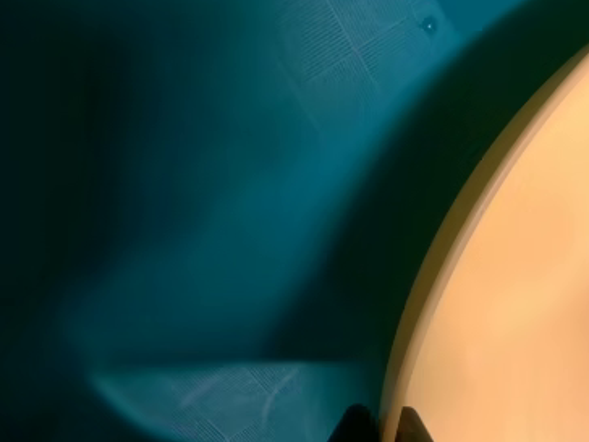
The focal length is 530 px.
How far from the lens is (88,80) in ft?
0.287

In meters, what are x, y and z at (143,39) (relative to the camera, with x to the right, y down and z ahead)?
(-0.023, -0.028, 0.087)

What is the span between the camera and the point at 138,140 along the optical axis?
3.61 inches

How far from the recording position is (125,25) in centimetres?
8.6

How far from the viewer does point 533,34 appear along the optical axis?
9.4 centimetres

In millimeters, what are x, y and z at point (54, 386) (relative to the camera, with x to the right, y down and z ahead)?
(-41, 29, 97)

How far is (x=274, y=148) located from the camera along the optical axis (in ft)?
0.313

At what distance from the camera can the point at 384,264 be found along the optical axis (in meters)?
0.103

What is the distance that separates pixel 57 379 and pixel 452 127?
8.4 cm

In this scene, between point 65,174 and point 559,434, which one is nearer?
point 65,174

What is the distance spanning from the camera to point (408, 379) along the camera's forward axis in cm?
9.7

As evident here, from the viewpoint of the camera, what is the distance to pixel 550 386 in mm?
108

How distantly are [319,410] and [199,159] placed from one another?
0.057 meters

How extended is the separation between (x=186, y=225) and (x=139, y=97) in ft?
0.074

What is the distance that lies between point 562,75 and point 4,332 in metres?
0.108
